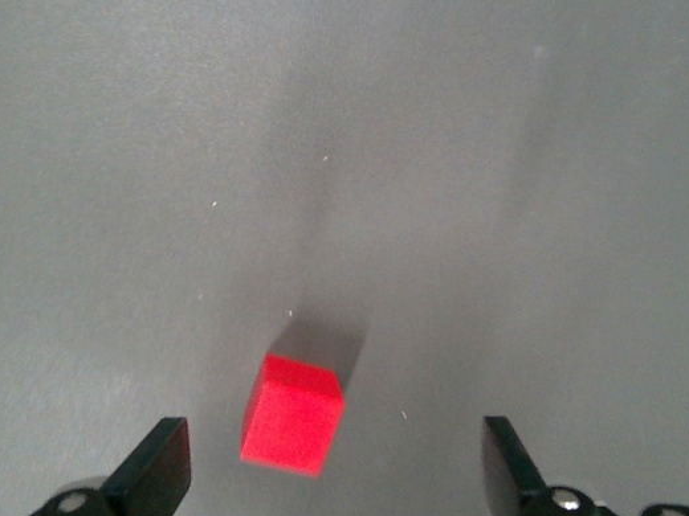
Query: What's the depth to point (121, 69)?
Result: 8.4 inches
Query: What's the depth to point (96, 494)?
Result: 4.4 inches
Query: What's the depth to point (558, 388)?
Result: 10.3 inches
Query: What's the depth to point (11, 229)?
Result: 8.6 inches
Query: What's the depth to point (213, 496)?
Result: 9.7 inches
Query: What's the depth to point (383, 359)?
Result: 9.8 inches
